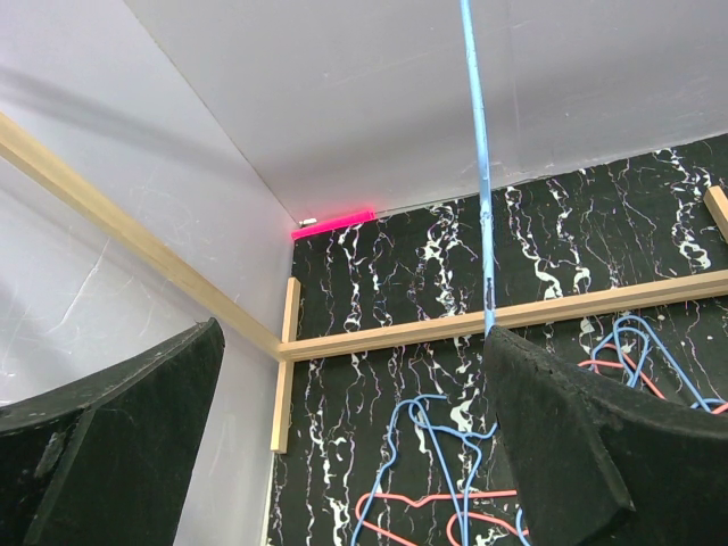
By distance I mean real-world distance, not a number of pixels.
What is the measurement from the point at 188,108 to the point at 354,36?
0.235 meters

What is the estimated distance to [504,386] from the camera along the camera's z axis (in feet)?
0.416

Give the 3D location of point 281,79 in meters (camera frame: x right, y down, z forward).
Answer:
(-0.100, -0.264, 0.596)

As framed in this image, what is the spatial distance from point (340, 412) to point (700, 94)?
62.9 centimetres

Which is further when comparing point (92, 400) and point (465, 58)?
point (465, 58)

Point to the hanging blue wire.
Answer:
(484, 172)

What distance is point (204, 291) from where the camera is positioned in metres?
0.512

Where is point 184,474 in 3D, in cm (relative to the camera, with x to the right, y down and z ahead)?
(-4.6, 5.3, 11.8)

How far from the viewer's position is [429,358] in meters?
0.595

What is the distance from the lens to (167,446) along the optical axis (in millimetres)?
108

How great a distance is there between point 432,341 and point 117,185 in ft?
1.385

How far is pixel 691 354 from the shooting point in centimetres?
48.6

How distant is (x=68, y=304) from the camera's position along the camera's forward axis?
38.7cm

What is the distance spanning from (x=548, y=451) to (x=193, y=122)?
2.010 ft

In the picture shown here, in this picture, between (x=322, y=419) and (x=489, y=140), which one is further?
(x=489, y=140)

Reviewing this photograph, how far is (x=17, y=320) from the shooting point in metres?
0.345

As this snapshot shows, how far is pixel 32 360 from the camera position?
13.81 inches

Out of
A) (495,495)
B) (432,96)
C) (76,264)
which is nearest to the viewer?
(76,264)
